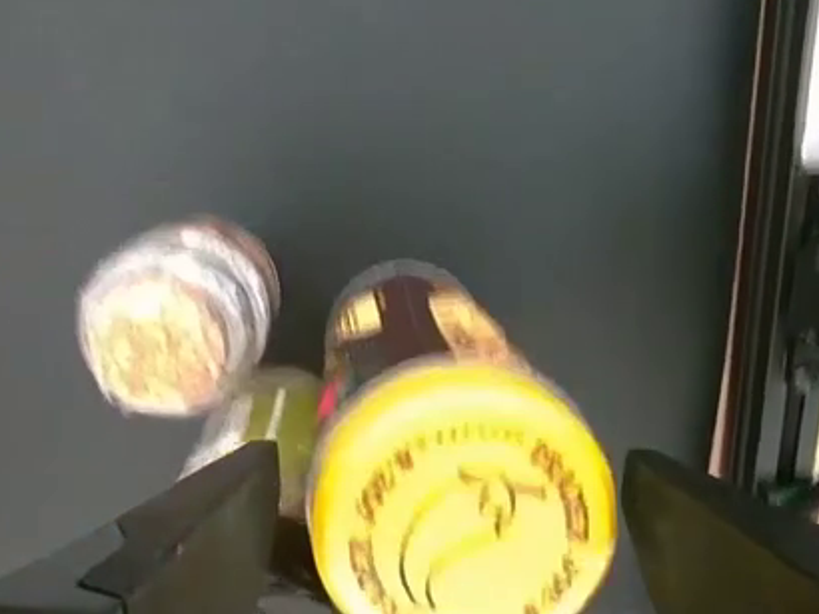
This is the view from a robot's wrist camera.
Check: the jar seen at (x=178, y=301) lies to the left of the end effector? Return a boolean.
true
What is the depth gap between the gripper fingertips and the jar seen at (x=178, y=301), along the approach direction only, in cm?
3.8 centimetres
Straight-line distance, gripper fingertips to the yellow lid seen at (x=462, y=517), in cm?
1.4 centimetres
